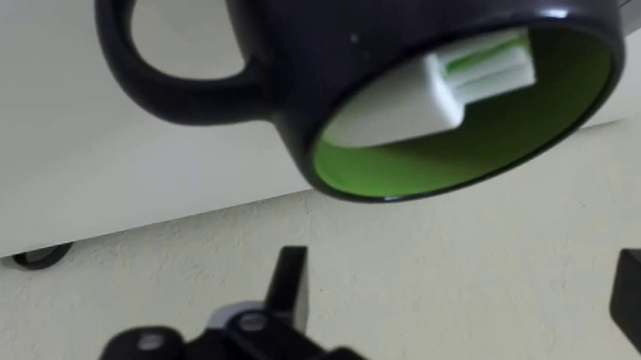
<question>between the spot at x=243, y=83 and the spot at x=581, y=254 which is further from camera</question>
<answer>Farther: the spot at x=581, y=254</answer>
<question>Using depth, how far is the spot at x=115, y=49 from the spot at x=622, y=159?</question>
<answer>It comes to 427 mm.</answer>
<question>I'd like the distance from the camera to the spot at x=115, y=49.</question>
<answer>It's 150 mm away.</answer>
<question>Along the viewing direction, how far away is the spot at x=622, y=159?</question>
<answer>The spot at x=622, y=159 sits about 453 mm away.</answer>
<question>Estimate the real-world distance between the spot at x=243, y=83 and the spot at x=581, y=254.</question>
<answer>I'd say 356 mm.</answer>
